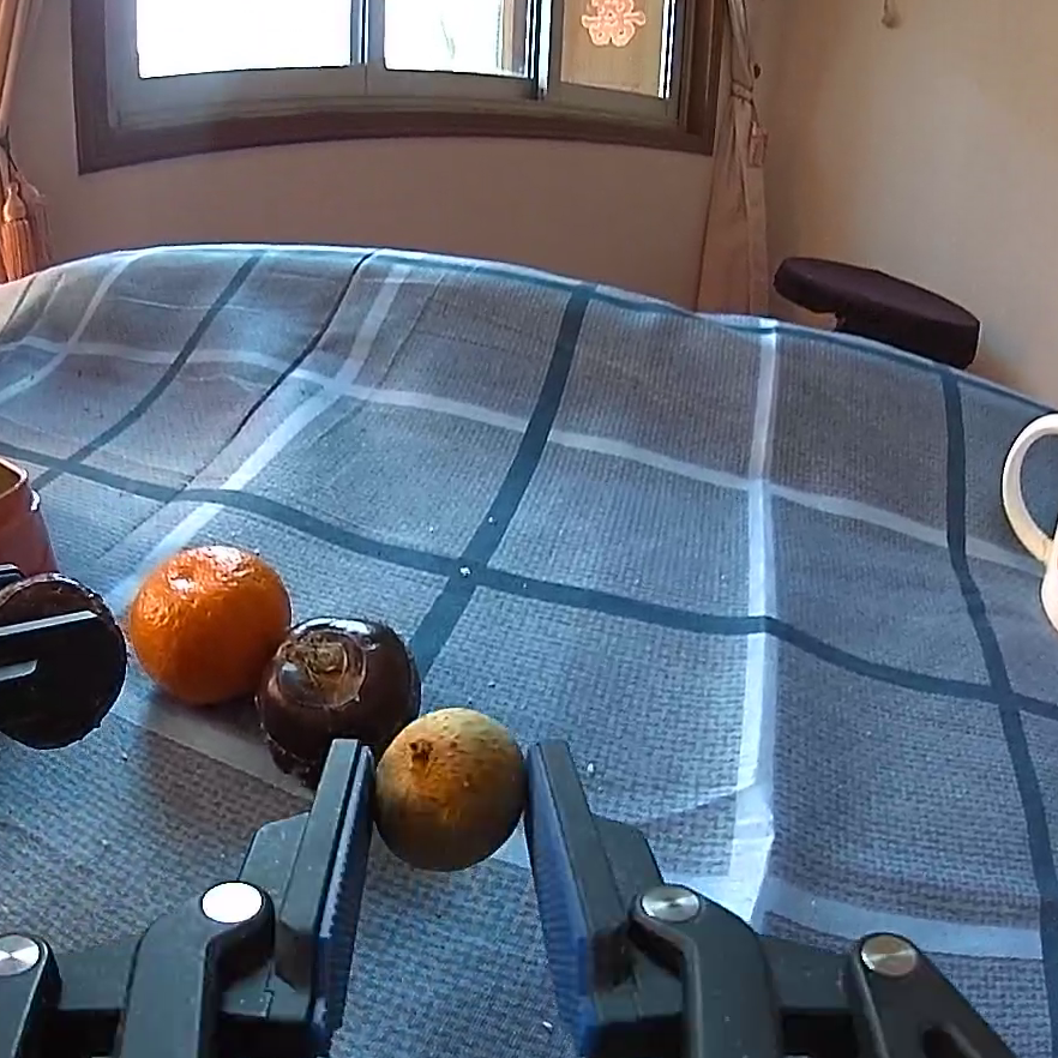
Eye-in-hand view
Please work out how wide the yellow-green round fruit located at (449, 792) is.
0.9 inches
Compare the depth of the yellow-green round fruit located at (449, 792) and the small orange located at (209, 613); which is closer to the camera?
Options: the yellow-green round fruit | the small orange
the yellow-green round fruit
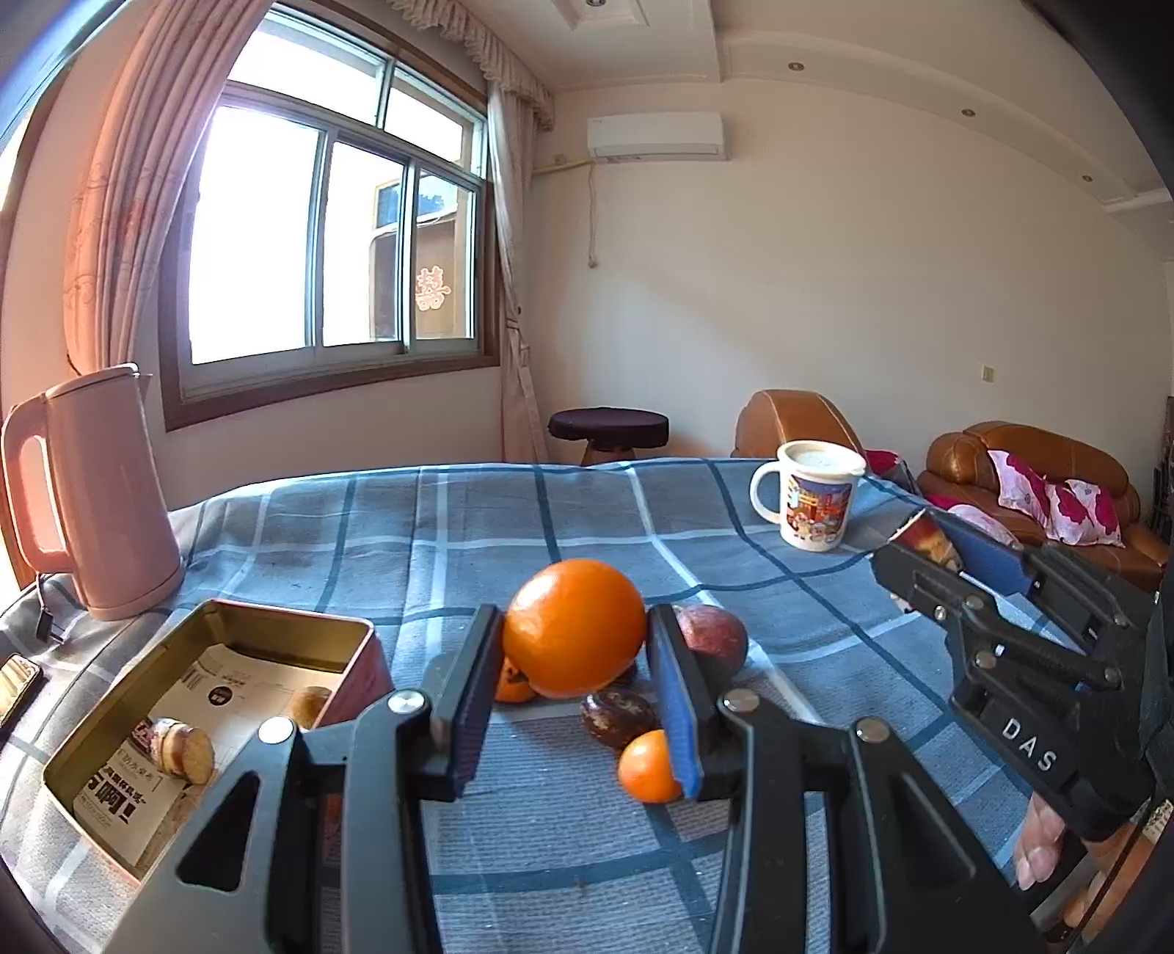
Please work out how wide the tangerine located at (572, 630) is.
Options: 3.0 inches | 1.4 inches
1.4 inches
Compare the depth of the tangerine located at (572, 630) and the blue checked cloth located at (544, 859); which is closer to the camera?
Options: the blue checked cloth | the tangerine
the tangerine
